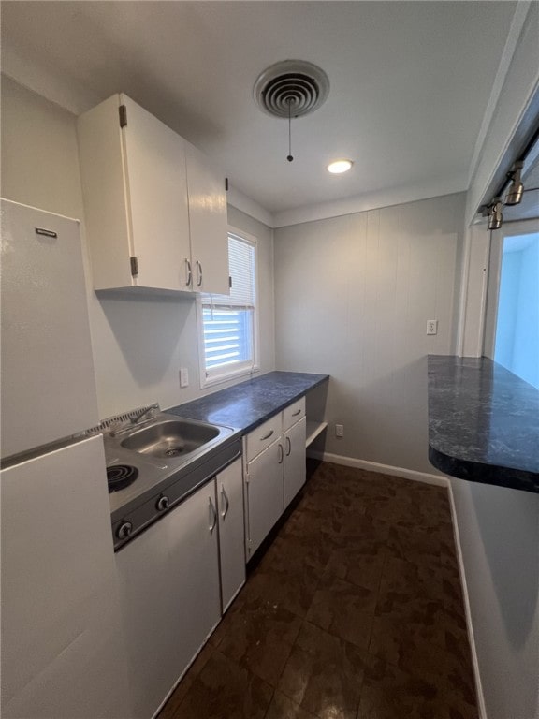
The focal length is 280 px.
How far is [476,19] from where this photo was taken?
0.99 meters

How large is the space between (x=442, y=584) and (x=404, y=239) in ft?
7.90

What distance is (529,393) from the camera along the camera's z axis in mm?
1177

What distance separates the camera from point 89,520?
735mm

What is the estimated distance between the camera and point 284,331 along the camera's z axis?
303 centimetres

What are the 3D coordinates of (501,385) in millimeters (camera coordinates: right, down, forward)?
(1070, 119, 1308)

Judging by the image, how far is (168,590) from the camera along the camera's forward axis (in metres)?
1.07

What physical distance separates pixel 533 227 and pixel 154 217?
7.74ft

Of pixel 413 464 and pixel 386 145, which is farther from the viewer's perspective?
pixel 413 464

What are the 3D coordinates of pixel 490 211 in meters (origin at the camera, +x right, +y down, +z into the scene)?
(1.29, -0.87, 1.66)

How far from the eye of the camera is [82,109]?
1.30 m

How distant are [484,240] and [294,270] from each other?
1546 mm

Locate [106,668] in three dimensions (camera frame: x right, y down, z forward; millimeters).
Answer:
(-462, 876, 801)

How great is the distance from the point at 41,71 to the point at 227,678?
8.59 ft

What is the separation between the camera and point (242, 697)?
3.67 ft

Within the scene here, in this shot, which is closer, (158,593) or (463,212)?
(158,593)

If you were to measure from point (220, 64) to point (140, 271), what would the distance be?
912 mm

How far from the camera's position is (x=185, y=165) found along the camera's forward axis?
4.79 ft

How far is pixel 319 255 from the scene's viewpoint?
8.98 ft

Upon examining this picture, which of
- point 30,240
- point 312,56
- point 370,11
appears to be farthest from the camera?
point 312,56

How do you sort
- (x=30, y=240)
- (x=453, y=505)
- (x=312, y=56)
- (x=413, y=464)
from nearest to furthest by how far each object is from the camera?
1. (x=30, y=240)
2. (x=312, y=56)
3. (x=453, y=505)
4. (x=413, y=464)

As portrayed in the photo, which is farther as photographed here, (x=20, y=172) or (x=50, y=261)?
(x=20, y=172)

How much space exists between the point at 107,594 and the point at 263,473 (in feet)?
3.38
